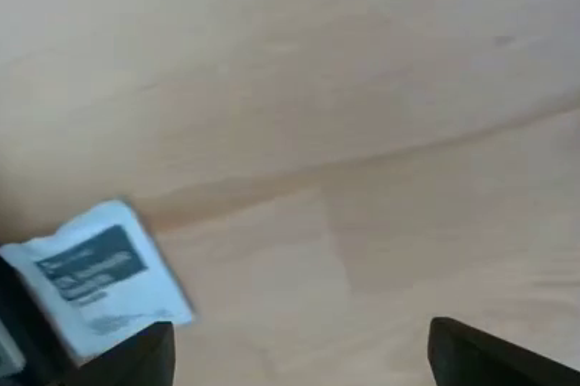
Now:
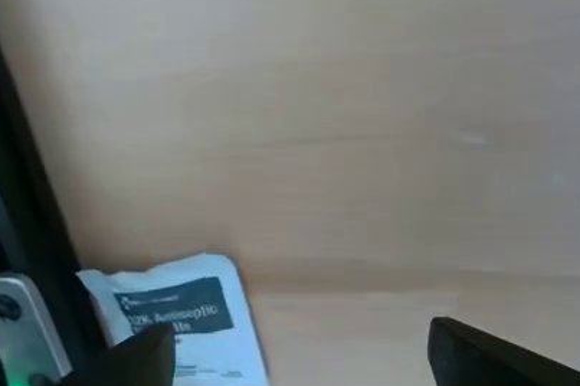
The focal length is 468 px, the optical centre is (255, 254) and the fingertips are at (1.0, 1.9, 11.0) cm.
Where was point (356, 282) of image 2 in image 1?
[238, 198]
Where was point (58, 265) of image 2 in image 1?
out of view
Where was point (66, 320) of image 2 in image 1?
out of view
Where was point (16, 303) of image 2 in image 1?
out of view
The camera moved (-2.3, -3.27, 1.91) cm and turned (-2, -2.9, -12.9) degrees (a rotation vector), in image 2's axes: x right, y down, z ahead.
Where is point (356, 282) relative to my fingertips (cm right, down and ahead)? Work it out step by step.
Match in image 1: (238, 198)
Lens distortion: small
Corrected for the turn = (238, 198) rotated by (2, 2.9, 12.9) degrees = (276, 182)
Parallax in y = 182 - 282 = -100 px
Pixels from centre = 182 - 254 = -72 px
Depth = (focal length × move down - pixels from centre × move ahead) / parallax = (468 × (-3.27) - (-72) × 1.91) / (-100) = (-1530.36 - (-137.52)) / (-100) = -1392.84 / (-100) = 13.9 cm
Right of the camera = (x - centre x) × depth / focal length = (356 - 255) × 13.9 / 468 = 3.0 cm
Down from the camera = (y - centre y) × depth / focal length = (282 - 254) × 13.9 / 468 = 0.8 cm
From the fingertips = (right, down, depth) - fingertips = (3.0, 0.8, 13.9) - (1.0, 1.9, 11.0) = (2.0, -1.1, 2.9) cm
Between the fingers? no
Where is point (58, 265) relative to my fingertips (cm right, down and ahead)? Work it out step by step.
Match in image 1: out of view, so can't triangulate
Estimated depth ≈ 14.0 cm
Right of the camera = (x - centre x) × depth / focal length = (58 - 255) × 14.0 / 468 = -5.9 cm
Down from the camera = (y - centre y) × depth / focal length = (265 - 254) × 14.0 / 468 = 0.3 cm
From the fingertips = (right, down, depth) - fingertips = (-5.9, 0.3, 14.0) - (1.0, 1.9, 11.0) = (-6.9, -1.6, 3.0) cm
Between the fingers? no
